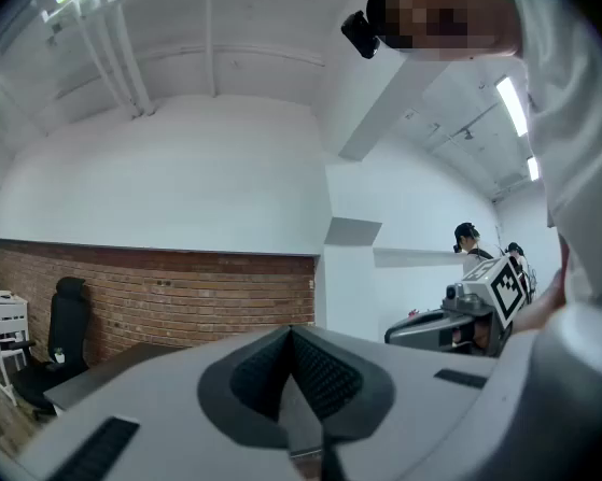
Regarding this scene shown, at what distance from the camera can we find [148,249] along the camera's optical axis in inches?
32.02

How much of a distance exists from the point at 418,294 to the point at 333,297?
1135 millimetres

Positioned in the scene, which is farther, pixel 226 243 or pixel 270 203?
pixel 270 203

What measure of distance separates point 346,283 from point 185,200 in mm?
1240

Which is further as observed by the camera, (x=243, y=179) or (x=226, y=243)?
(x=243, y=179)

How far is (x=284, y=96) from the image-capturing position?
1.426 metres

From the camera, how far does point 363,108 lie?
81.4 cm

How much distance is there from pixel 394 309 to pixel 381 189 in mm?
1126

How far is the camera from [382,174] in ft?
5.003

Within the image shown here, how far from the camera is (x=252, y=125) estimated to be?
1259 mm

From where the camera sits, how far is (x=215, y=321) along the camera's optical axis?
94.0 cm

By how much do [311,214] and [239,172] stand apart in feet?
2.052

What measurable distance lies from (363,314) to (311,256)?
0.568m

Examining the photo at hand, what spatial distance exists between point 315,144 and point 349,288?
127.5 cm

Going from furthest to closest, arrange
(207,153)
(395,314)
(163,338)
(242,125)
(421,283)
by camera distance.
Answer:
1. (421,283)
2. (395,314)
3. (242,125)
4. (207,153)
5. (163,338)

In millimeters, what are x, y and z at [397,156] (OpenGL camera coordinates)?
(1195, 1025, -1733)

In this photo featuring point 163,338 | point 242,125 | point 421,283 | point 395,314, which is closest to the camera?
point 163,338

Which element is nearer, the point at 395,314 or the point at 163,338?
the point at 163,338

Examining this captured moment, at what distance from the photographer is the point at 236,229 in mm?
1003

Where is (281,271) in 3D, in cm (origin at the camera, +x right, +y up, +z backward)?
(-14.1, -22.9, -116.2)

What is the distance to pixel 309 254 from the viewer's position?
111.4 centimetres

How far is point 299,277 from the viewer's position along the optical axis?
3.912 feet

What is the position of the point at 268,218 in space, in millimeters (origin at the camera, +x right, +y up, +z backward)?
(-220, 149, -1086)
